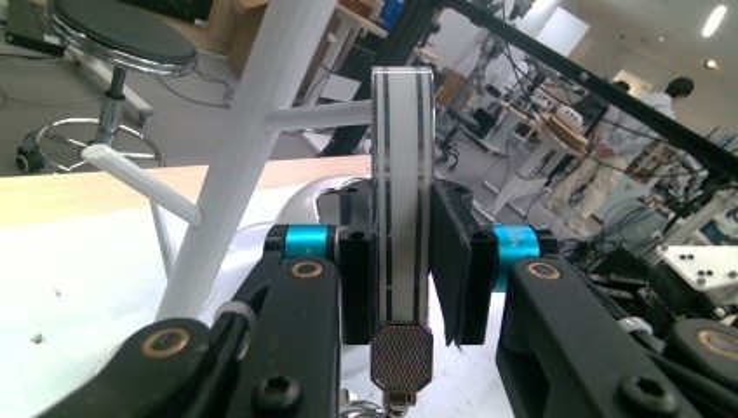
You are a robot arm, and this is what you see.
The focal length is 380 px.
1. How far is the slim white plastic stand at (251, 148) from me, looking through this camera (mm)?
Looks like 142 millimeters.
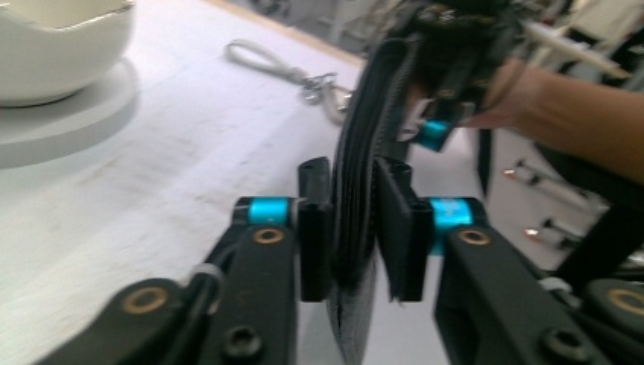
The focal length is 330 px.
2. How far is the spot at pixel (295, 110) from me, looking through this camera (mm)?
Looks like 319 millimeters.
